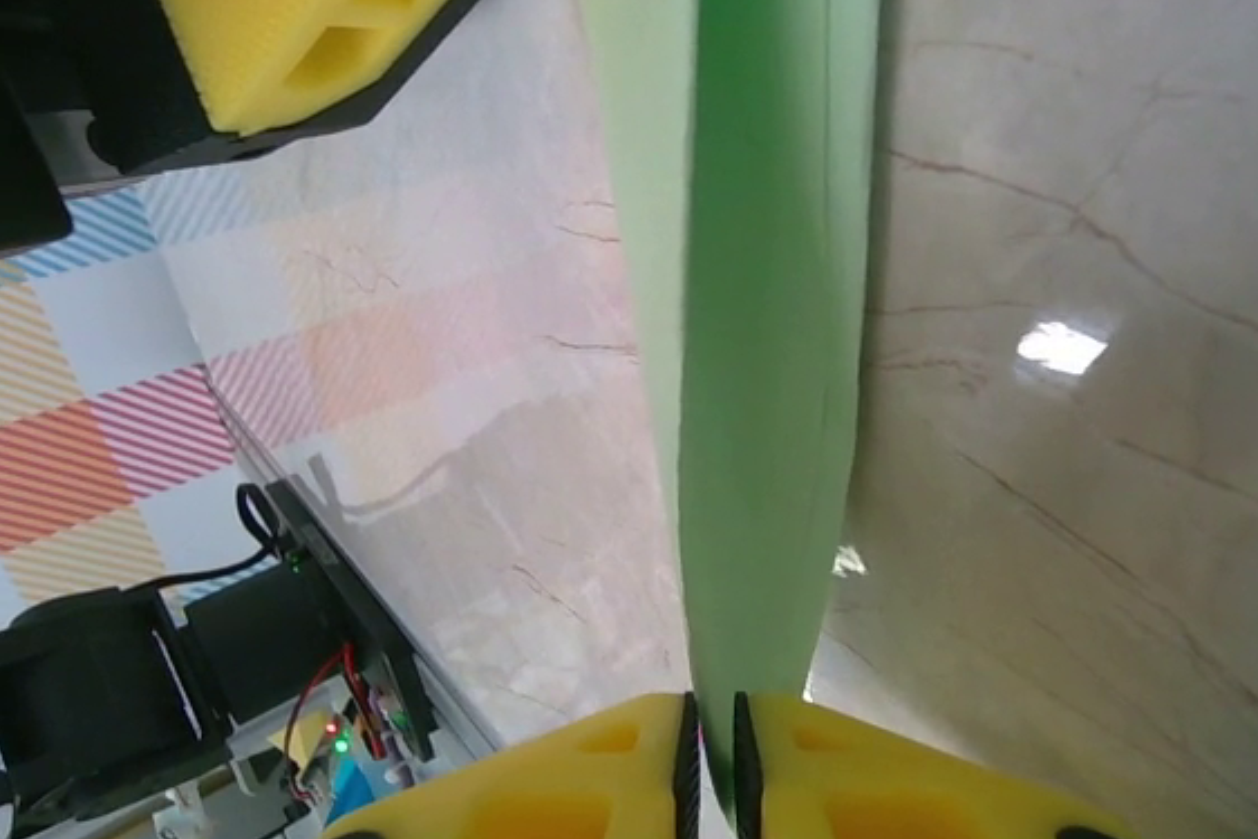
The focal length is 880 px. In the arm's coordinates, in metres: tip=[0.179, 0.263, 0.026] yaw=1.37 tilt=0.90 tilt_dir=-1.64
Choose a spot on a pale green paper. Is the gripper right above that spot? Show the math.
Pale green paper: pixel (744, 240)
Spot straight below the gripper: (843, 649)
Gap right in the picture ≈ -0.009 m
Gap up in the picture ≈ 0.049 m
Picture right, in the arm's axes = (cos(yaw), sin(yaw)) = (cos(1.37), sin(1.37)) = (0.199, 0.980)
Picture up, in the arm's axes = (-sin(yaw), cos(yaw)) = (-0.980, 0.199)
Move = gap right × picture right + gap up × picture up = -0.009 × (0.199, 0.980) + 0.049 × (-0.980, 0.199) = (-0.050, 0.001) m
Goal = tip + move = (0.179, 0.263) + (-0.050, 0.001) = (0.129, 0.264) m
Distance to move = √((-0.050)² + 0.001²) = 0.050 m
Lined up (within 0.02 m)? 0.050 ≥ 0.02, so no
